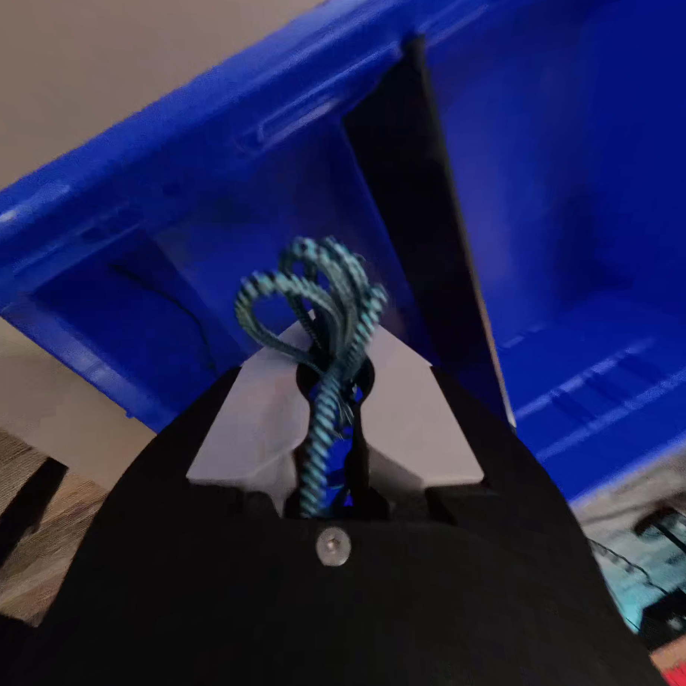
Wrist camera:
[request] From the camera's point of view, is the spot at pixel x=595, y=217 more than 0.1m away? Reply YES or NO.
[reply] YES.
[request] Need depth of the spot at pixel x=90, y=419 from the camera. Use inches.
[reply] Around 7.1in.
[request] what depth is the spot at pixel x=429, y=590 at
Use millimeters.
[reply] Around 45mm.
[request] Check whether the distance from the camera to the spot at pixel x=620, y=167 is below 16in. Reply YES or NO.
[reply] YES.
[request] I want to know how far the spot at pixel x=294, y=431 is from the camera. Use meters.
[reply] Around 0.073m.
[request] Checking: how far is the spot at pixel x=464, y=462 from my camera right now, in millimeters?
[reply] Around 68mm.
